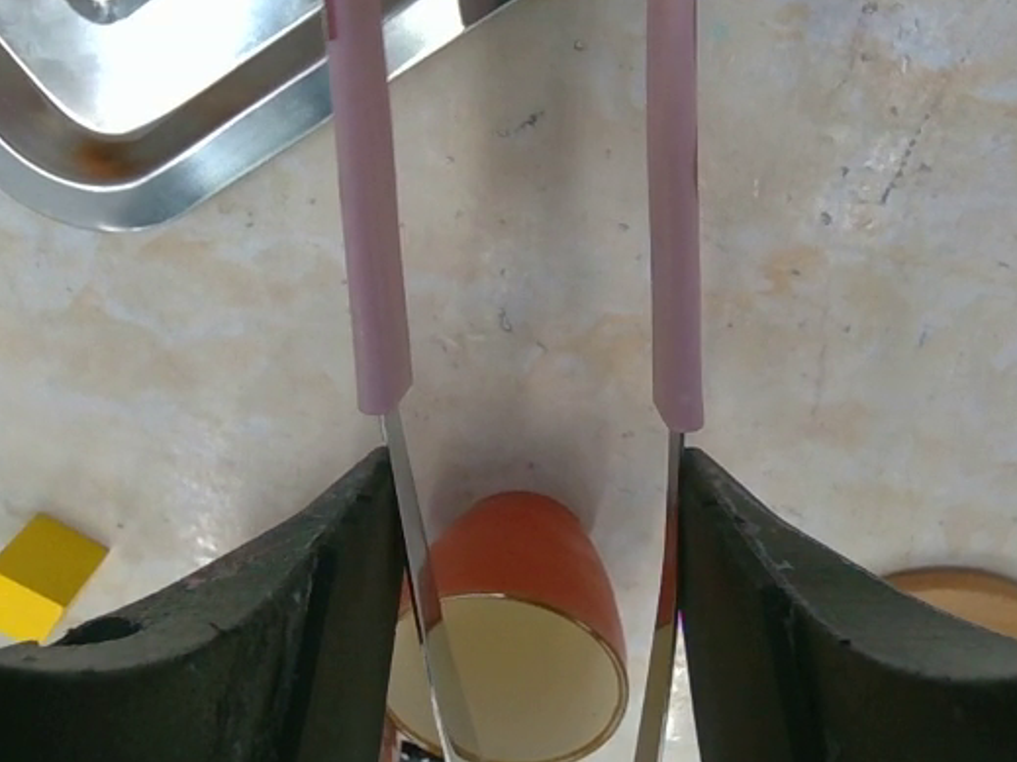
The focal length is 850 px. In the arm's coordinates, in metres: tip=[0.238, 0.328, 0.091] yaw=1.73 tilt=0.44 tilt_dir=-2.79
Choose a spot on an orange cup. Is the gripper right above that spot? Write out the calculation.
Orange cup: pixel (532, 621)
Going straight down, the gripper lands at: (573, 299)
Offset right in the picture: about -0.006 m
Offset up in the picture: about -0.060 m
Picture right, in the arm's axes = (cos(yaw), sin(yaw)) = (cos(1.73), sin(1.73)) = (-0.159, 0.987)
Picture up, in the arm's axes = (-sin(yaw), cos(yaw)) = (-0.987, -0.159)
Move = offset right * picture right + offset up * picture up = -0.006 * (-0.159, 0.987) + (-0.060) * (-0.987, -0.159) = (0.060, 0.004) m
Goal = tip + move = (0.238, 0.328) + (0.060, 0.004) = (0.298, 0.332) m
Length of the move = sqrt(0.060^2 + 0.004^2) = 0.060 m
Lined up (within 0.02 m)? 0.060 >= 0.02, so no
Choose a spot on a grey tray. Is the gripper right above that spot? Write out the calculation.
Grey tray: pixel (122, 79)
Going straight down, the gripper lands at: (573, 299)
Offset right in the picture: about -0.106 m
Offset up in the picture: about 0.053 m
Picture right, in the arm's axes = (cos(yaw), sin(yaw)) = (cos(1.73), sin(1.73)) = (-0.159, 0.987)
Picture up, in the arm's axes = (-sin(yaw), cos(yaw)) = (-0.987, -0.159)
Move = offset right * picture right + offset up * picture up = -0.106 * (-0.159, 0.987) + 0.053 * (-0.987, -0.159) = (-0.035, -0.113) m
Goal = tip + move = (0.238, 0.328) + (-0.035, -0.113) = (0.203, 0.215) m
Length of the move = sqrt((-0.035)^2 + (-0.113)^2) = 0.118 m
Lined up (within 0.02 m)? 0.118 >= 0.02, so no
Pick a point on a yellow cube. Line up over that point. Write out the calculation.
Yellow cube: pixel (42, 569)
Going straight down, the gripper lands at: (573, 299)
Offset right in the picture: about -0.159 m
Offset up in the picture: about -0.089 m
Picture right, in the arm's axes = (cos(yaw), sin(yaw)) = (cos(1.73), sin(1.73)) = (-0.159, 0.987)
Picture up, in the arm's axes = (-sin(yaw), cos(yaw)) = (-0.987, -0.159)
Move = offset right * picture right + offset up * picture up = -0.159 * (-0.159, 0.987) + (-0.089) * (-0.987, -0.159) = (0.113, -0.143) m
Goal = tip + move = (0.238, 0.328) + (0.113, -0.143) = (0.351, 0.185) m
Length of the move = sqrt(0.113^2 + (-0.143)^2) = 0.182 m
Lined up to begin with (within 0.02 m)? 0.182 >= 0.02, so no
